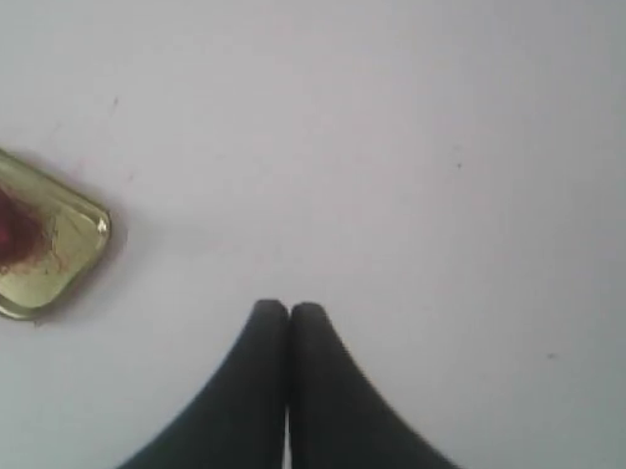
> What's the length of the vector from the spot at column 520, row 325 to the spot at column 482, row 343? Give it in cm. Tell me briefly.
~2.5 cm
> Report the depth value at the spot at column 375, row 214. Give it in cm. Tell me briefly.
Depth: 38.1 cm.
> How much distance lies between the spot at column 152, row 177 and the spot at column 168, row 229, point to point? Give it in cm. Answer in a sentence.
That's roughly 3.9 cm.
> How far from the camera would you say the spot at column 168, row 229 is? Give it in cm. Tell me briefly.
Roughly 37.3 cm from the viewpoint.
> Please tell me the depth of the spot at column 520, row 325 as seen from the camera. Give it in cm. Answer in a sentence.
I'd say 35.6 cm.
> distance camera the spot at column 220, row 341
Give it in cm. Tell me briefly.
34.7 cm.
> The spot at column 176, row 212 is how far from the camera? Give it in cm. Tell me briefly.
Maybe 37.7 cm.
